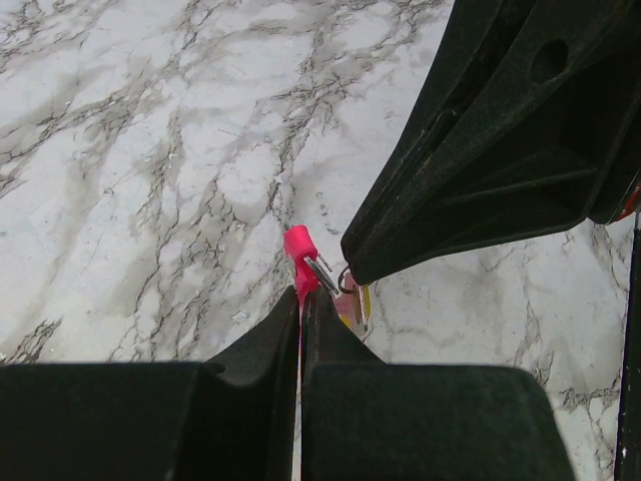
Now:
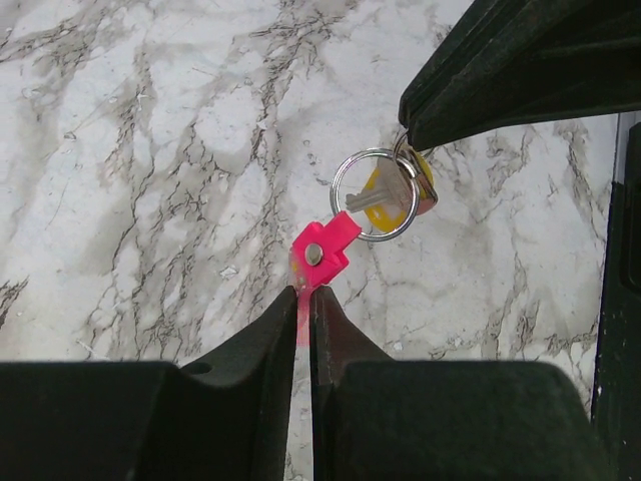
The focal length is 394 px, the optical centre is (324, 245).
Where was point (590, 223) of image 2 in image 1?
[610, 272]
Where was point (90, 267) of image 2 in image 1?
[116, 308]
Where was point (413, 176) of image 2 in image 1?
moved
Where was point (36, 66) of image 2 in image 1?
[87, 132]
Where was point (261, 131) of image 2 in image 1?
[278, 185]
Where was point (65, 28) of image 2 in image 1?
[113, 99]
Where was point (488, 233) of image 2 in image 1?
[498, 282]
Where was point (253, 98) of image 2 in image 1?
[272, 155]
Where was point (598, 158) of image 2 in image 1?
hidden
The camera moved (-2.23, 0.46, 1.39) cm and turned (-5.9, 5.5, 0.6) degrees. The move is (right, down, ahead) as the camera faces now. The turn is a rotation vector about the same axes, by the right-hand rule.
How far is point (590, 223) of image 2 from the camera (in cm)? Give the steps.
In image 1: (610, 272)
Lens distortion: small
Without the rotation = (610, 272) rotated by (5.9, -5.5, -0.6) degrees = (556, 228)
Shift in x = 556 - 590 = -34 px
Pixels from centre = 556 - 324 = 232 px
Depth = (focal length × move right - pixels from centre × move ahead) / shift = (394 × (-2.23) - 232 × 1.39) / (-34) = (-878.62 - 322.48) / (-34) = -1201.1 / (-34) = 35.3 cm
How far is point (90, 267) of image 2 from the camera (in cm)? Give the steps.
In image 1: (116, 308)
Lens distortion: small
Without the rotation = (116, 308) rotated by (5.9, -5.5, -0.6) degrees = (68, 272)
Shift in x = 68 - 90 = -22 px
Pixels from centre = 68 - 324 = -256 px
Depth = (focal length × move right - pixels from centre × move ahead) / shift = (394 × (-2.23) - (-256) × 1.39) / (-22) = (-878.62 - (-355.84)) / (-22) = -522.78 / (-22) = 23.8 cm
